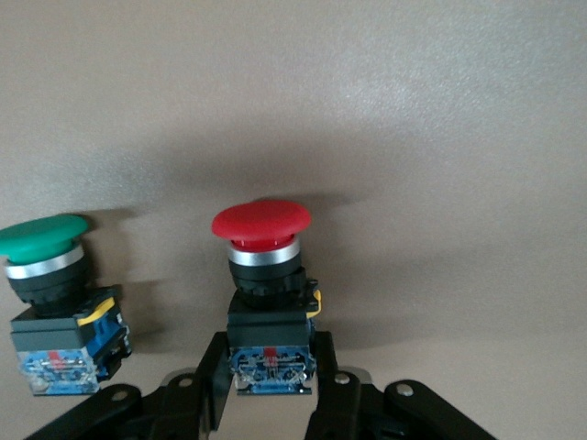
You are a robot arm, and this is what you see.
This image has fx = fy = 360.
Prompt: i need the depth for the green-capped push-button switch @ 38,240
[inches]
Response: ~5.6 inches

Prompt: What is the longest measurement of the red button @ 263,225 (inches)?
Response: ~1.5 inches

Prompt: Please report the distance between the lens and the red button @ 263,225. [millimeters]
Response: ~135 millimeters

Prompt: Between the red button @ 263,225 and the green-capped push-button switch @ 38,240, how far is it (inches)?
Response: ~3.7 inches

